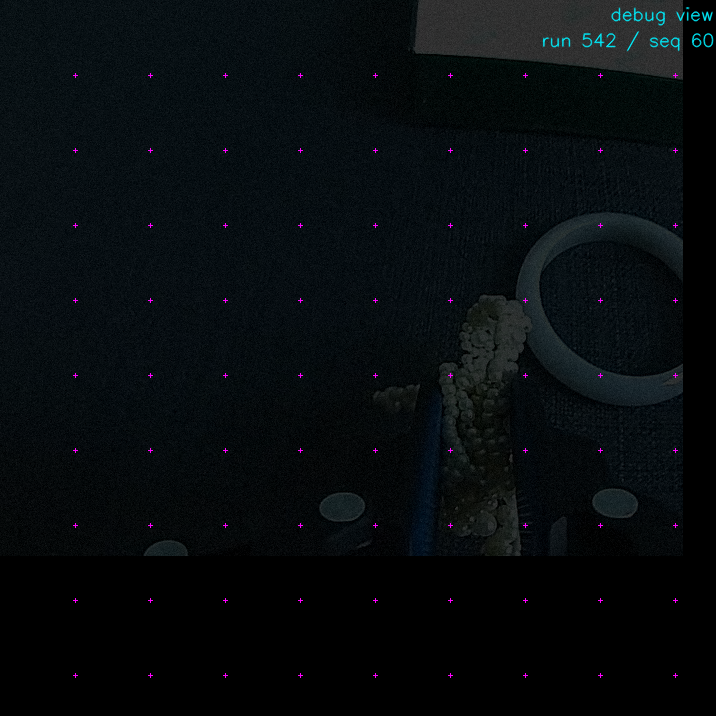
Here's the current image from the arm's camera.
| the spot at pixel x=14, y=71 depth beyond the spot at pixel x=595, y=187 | 9.4 cm. |
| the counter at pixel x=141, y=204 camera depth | 21.8 cm. |
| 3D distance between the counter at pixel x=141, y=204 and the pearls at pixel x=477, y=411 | 15.9 cm. |
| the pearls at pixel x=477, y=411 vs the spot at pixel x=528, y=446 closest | The spot at pixel x=528, y=446. |
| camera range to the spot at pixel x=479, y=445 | 11.3 cm. |
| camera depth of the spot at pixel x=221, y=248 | 20.1 cm. |
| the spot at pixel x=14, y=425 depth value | 17.3 cm. |
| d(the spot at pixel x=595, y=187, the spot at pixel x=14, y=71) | 32.3 cm. |
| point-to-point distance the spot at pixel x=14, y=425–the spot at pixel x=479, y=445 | 15.6 cm. |
